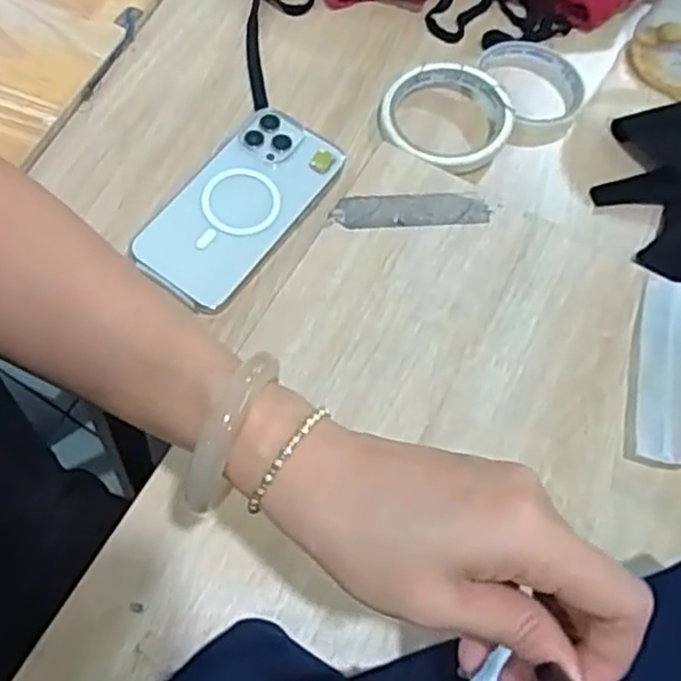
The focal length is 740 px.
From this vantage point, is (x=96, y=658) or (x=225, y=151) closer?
(x=96, y=658)

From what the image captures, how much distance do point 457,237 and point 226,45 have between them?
0.259 meters

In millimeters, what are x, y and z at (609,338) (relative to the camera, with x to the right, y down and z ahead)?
(155, -5, 476)

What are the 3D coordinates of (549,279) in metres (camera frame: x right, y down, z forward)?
(0.125, -0.042, 0.485)

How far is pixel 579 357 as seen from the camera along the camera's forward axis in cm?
46.8

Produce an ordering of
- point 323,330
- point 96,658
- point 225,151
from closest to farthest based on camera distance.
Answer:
point 96,658
point 323,330
point 225,151

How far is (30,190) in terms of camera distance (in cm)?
33.2

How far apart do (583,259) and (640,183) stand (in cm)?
12.0

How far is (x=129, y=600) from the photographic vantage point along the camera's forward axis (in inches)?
14.58

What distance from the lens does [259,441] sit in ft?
0.912

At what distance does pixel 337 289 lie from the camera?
45.5 centimetres

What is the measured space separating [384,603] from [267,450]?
65 millimetres

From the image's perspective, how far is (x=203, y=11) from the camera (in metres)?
0.587

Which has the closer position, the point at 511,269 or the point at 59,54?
the point at 511,269

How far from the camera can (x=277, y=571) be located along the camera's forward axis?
0.388 metres

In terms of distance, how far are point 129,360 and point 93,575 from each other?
13.7 cm

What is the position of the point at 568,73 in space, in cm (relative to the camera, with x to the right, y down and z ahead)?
(18.0, -22.0, 61.6)

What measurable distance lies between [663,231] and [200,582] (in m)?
0.400

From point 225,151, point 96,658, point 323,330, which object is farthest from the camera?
point 225,151

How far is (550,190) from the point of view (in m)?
0.572

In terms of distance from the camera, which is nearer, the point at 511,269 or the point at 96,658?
the point at 96,658

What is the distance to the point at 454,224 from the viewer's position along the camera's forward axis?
19.33 inches

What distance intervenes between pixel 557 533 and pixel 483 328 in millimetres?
211
